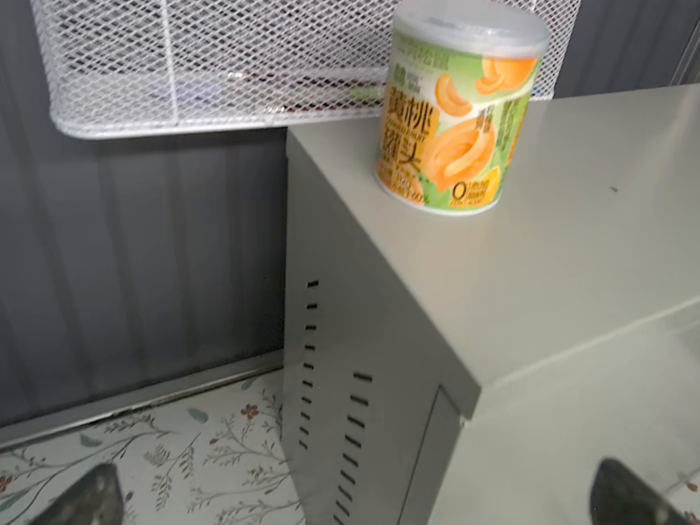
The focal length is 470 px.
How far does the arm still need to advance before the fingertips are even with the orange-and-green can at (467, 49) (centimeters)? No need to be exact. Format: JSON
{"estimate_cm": 15}

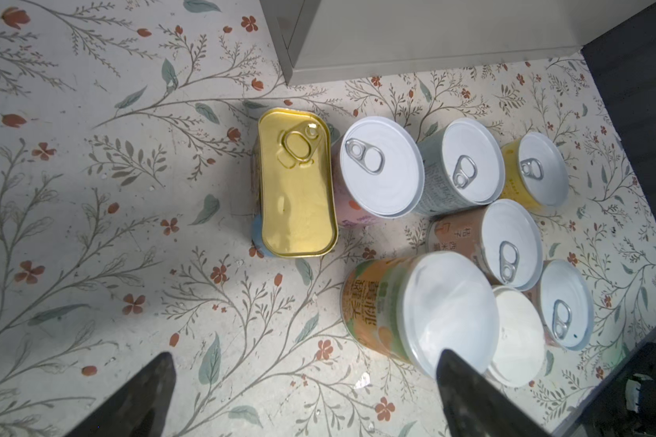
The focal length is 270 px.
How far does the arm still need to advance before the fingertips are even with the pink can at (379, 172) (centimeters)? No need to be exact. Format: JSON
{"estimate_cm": 13}

